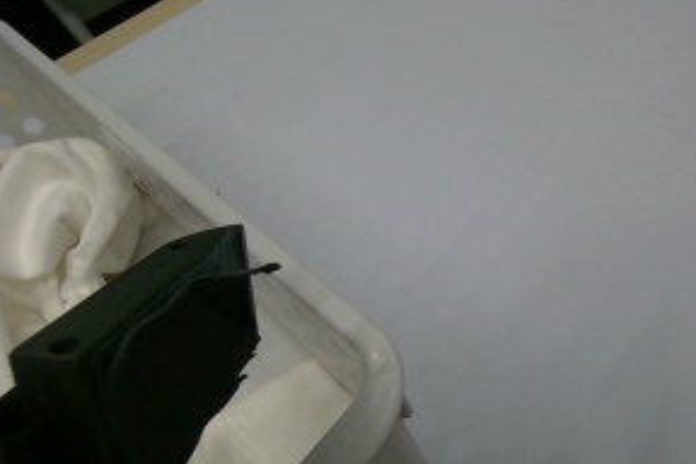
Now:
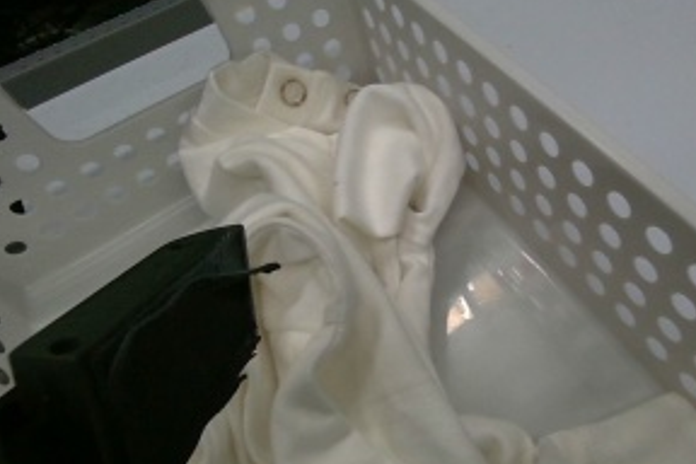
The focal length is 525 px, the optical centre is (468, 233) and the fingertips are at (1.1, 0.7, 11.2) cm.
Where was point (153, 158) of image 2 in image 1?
out of view
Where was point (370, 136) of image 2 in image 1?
[32, 192]
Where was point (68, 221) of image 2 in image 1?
out of view
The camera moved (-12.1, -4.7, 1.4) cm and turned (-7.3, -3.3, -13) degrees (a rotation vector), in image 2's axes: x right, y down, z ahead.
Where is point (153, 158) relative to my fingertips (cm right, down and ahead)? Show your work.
Match in image 1: out of view, so can't triangulate
Estimated depth ~ 23.4 cm
Right of the camera ~ -14.2 cm
Down from the camera ~ -3.4 cm
Offset = (right, down, depth) - fingertips = (-14.2, -3.4, 23.4) - (1.1, 0.7, 11.2) = (-15.3, -4.1, 12.2) cm
If I closed now, would that point be between the fingertips? no
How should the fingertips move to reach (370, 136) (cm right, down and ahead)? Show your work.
Match in image 1: (32, 192)
Lens distortion: small
With the camera's turn undone = (32, 192) rotated by (7.3, 3.3, 13) degrees = (96, 34)
Disparity in x = 96 - 370 = -274 px
Pixels from centre = 96 - 468 = -372 px
Depth = (focal length * move right - pixels from centre * move ahead) / disparity = (525 * (-12.1) - (-372) * 1.4) / (-274) = (-6352.5 - (-520.8)) / (-274) = -5831.7 / (-274) = 21.3 cm
Right of the camera = (x - centre x) * depth / focal length = (370 - 468) * 21.3 / 525 = -4.0 cm
Down from the camera = (y - centre y) * depth / focal length = (136 - 233) * 21.3 / 525 = -3.9 cm
Offset = (right, down, depth) - fingertips = (-4.0, -3.9, 21.3) - (1.1, 0.7, 11.2) = (-5.1, -4.6, 10.1) cm
If I closed now, would that point be between the fingertips? no
